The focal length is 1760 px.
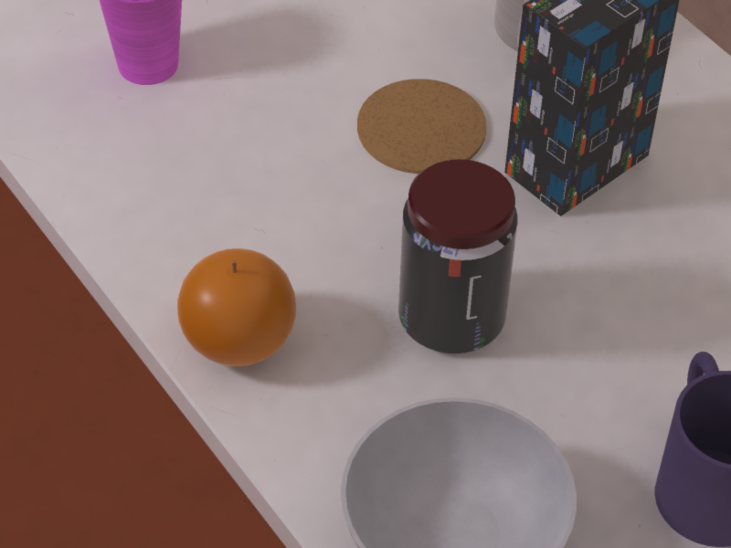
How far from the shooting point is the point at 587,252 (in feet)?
4.154

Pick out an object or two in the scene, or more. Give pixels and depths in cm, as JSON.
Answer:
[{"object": "box", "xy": [586, 93], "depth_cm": 119.9}, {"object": "mug", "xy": [689, 471], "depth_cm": 106.6}]

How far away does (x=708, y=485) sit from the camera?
1.062 m

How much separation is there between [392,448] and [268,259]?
0.156 meters

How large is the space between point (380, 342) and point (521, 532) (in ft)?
0.590

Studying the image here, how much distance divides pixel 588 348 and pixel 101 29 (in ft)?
1.594

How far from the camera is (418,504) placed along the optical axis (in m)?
1.120

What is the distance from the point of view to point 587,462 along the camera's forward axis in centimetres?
114.8

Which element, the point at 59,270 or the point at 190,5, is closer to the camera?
the point at 190,5

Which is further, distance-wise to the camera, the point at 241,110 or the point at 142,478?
the point at 142,478

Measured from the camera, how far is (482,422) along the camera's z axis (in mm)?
1123

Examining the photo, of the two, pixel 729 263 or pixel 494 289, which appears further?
pixel 729 263

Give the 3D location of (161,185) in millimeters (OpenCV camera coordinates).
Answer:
(-151, -65, 1302)

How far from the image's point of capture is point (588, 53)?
1.167m

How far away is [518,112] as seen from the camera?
1260 mm

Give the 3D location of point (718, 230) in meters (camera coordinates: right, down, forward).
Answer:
(0.258, -0.032, 1.282)

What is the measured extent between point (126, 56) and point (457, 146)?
263mm

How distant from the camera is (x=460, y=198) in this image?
44.47 inches
